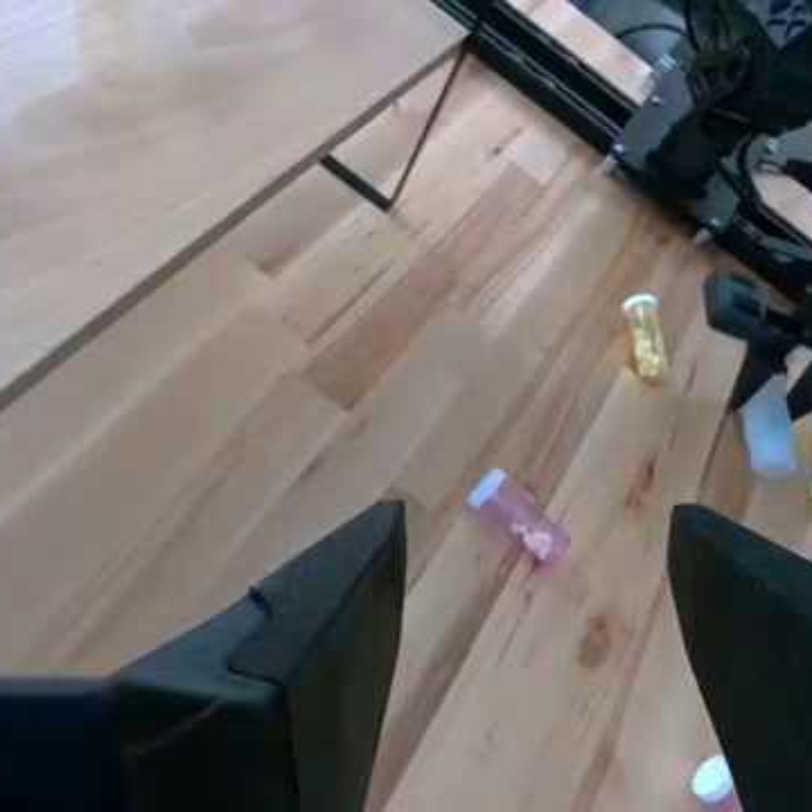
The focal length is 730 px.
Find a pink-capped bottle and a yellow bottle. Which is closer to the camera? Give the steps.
Pink-capped bottle: at (497, 499), depth ~ 43.6 cm
Yellow bottle: at (643, 316), depth ~ 55.8 cm
Depths: 43.6 < 55.8
Answer: pink-capped bottle
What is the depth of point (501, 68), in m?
0.66
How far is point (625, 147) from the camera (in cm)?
64.6
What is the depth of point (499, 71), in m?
0.66
